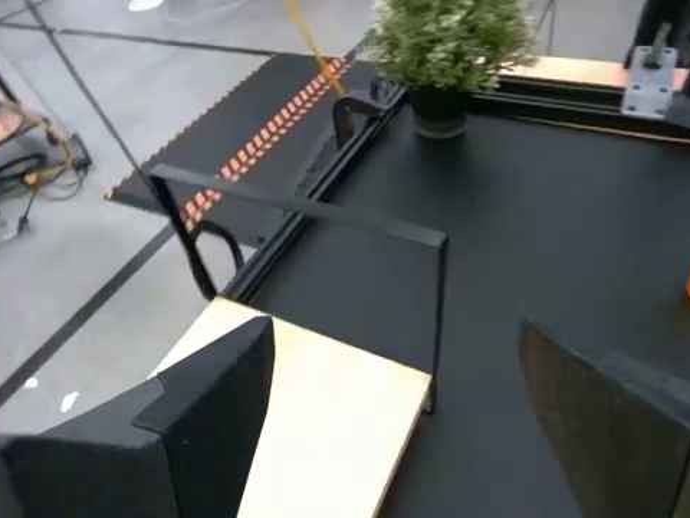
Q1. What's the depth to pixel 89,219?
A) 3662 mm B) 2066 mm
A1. B) 2066 mm

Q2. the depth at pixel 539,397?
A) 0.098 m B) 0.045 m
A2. A) 0.098 m

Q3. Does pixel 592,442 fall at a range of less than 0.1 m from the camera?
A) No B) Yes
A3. B) Yes

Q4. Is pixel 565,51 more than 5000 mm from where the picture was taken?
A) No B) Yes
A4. A) No

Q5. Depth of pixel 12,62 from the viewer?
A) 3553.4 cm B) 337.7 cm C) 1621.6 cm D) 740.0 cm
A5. B) 337.7 cm

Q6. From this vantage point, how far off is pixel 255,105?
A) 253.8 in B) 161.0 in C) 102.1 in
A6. C) 102.1 in

